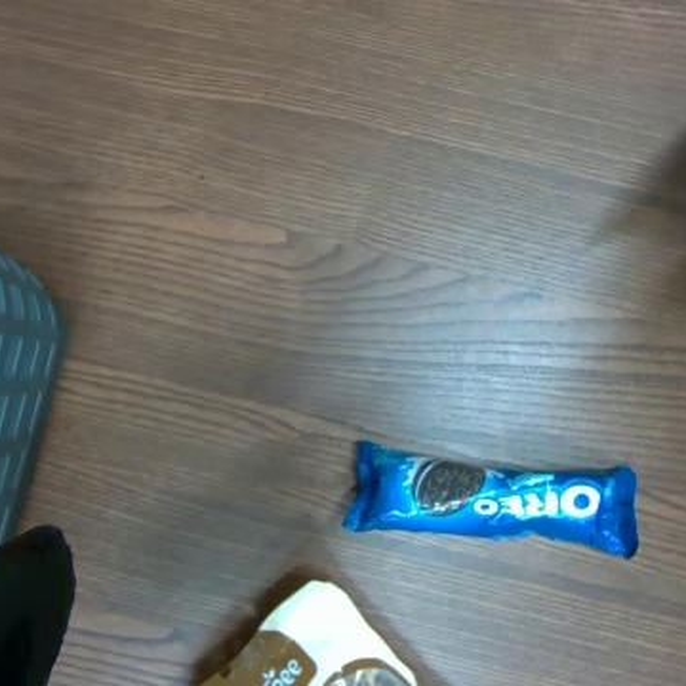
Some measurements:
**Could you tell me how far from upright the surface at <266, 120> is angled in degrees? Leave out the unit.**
90

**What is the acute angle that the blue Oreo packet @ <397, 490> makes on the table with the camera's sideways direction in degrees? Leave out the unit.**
6

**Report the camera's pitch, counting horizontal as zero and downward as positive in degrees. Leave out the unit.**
86

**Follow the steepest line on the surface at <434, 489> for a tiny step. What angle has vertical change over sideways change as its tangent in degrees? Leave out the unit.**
18

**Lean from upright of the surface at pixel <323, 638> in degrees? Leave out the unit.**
75

